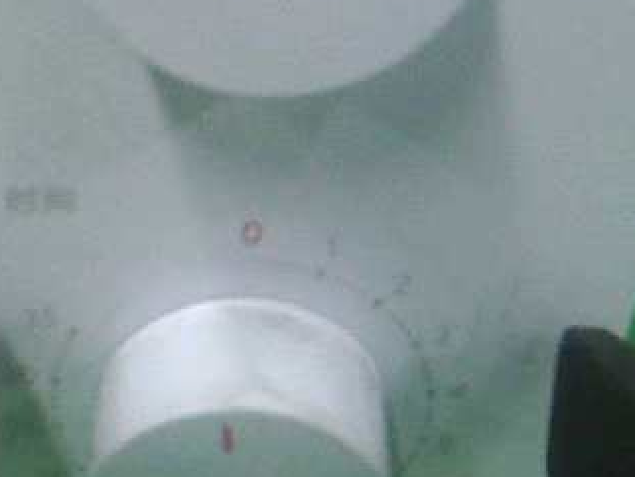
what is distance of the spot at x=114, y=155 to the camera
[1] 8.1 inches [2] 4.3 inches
[2]
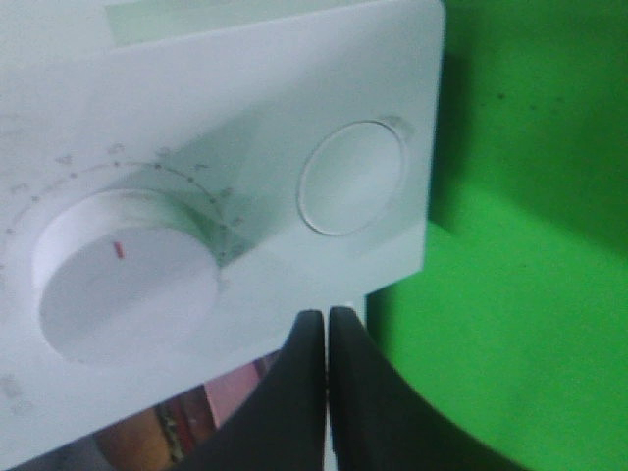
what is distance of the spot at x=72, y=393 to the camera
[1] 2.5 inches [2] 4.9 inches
[2]
